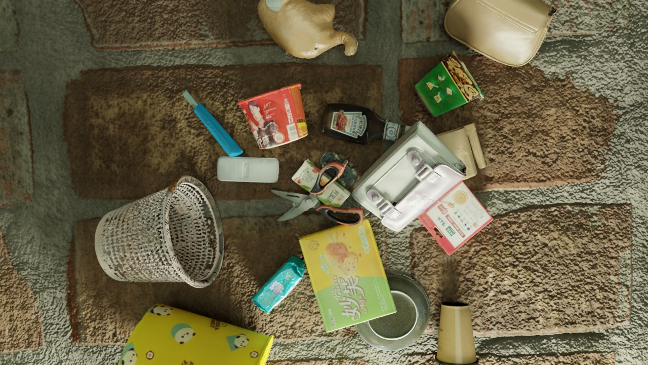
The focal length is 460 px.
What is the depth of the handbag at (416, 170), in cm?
96.0
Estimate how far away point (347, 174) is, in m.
1.005
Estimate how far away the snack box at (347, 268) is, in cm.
100.5
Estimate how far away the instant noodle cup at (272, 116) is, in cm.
96.9
